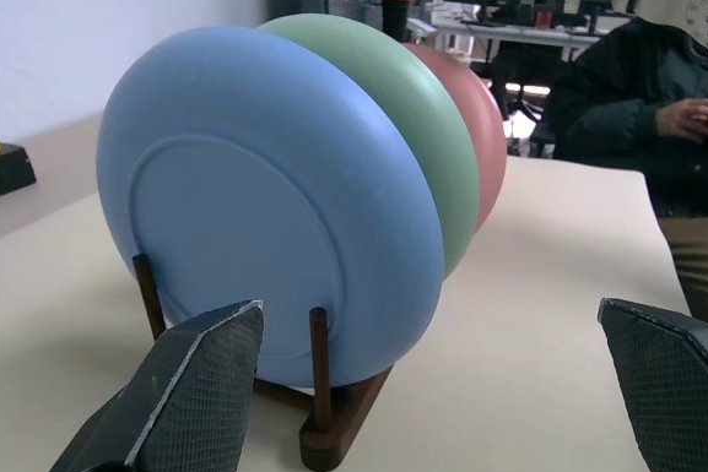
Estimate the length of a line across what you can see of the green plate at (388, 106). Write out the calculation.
Real span ≈ 13.7 cm
Edge pixels: (320, 15), (475, 222)
Span in pixels = √((475 − 320)² + (222 − 15)²) = 259 px
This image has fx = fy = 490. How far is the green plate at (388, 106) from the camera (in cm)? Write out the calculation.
Depth = focal length × real span / span in pixels = 490 × 13.7 / 259 = 25.9 cm
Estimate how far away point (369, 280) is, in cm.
20.9
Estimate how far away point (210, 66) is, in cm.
18.7
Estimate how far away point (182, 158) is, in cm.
20.8
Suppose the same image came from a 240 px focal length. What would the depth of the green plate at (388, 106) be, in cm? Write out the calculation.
Depth = focal length × real span / span in pixels = 240 × 13.7 / 259 = 12.7 cm
